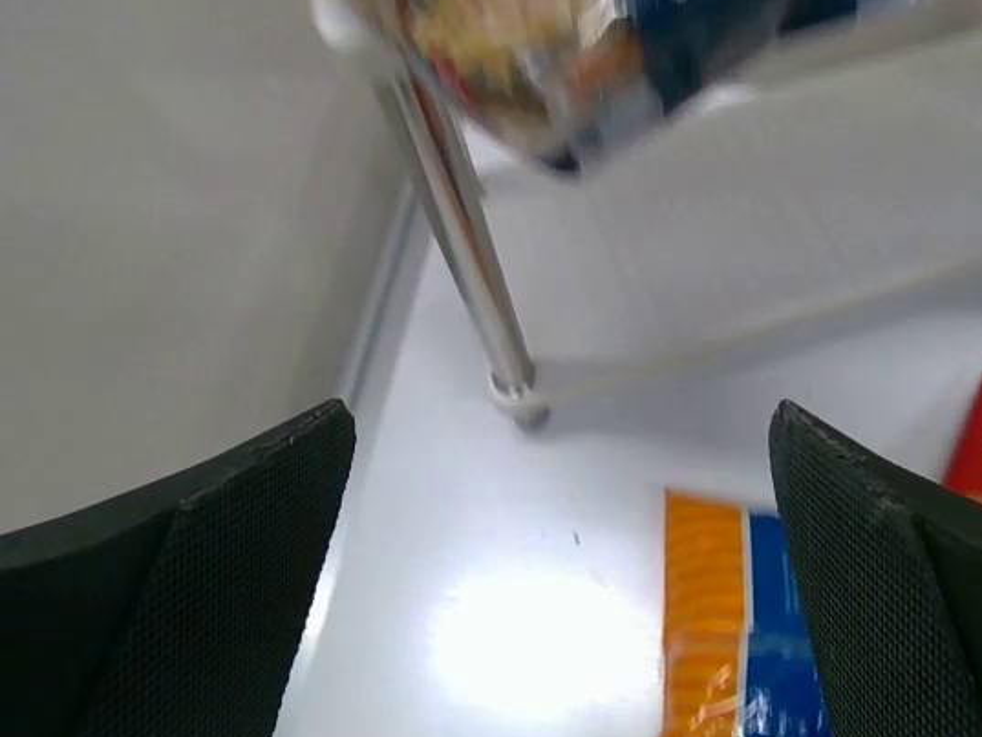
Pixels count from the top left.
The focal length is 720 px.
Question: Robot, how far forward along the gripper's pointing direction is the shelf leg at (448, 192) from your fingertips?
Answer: Something like 15.0 cm.

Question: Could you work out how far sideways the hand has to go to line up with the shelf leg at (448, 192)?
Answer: It's 5.2 cm to the left.

